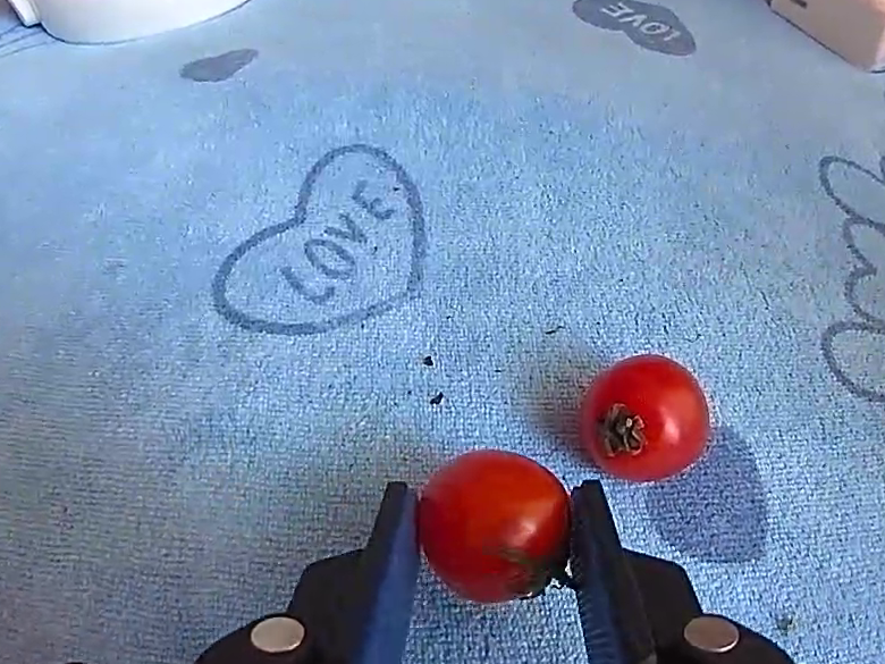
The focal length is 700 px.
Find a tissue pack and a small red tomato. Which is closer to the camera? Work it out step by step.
Tissue pack: pixel (875, 1), depth ≈ 33.4 cm
Small red tomato: pixel (490, 509), depth ≈ 11.1 cm
Comparison: 11.1 < 33.4
Closer: small red tomato
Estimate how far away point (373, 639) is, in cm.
8.0
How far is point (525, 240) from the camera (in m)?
0.209
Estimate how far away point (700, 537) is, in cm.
14.7
